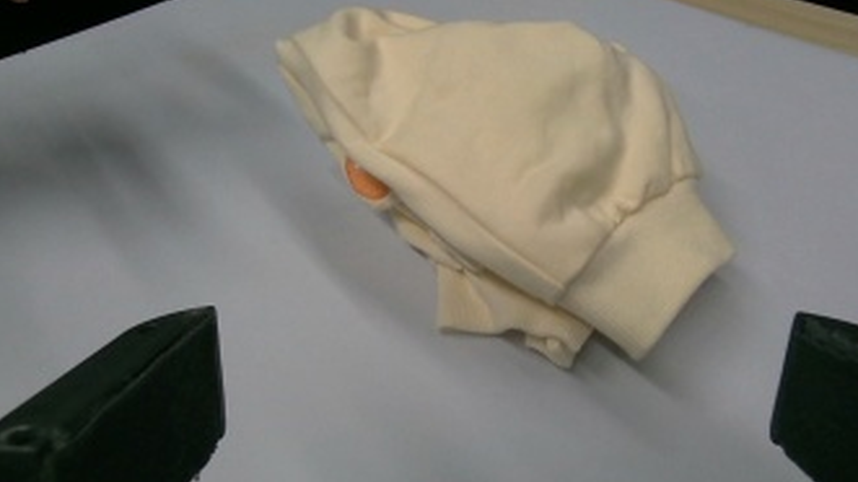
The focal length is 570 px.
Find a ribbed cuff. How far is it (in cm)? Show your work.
Position in the image: (649, 275)
Edges: (614, 231), (688, 296)
Size in the image = sqrt((688 - 614)**2 + (296 - 231)**2) = 98 px
Physical size ~ 3.4 cm
Distance from the camera = focal length * physical size / size in the image = 570 * 3.4 / 98 = 19.8 cm
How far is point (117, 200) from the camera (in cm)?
32.0
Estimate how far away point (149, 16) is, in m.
0.482
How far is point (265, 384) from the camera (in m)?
0.228
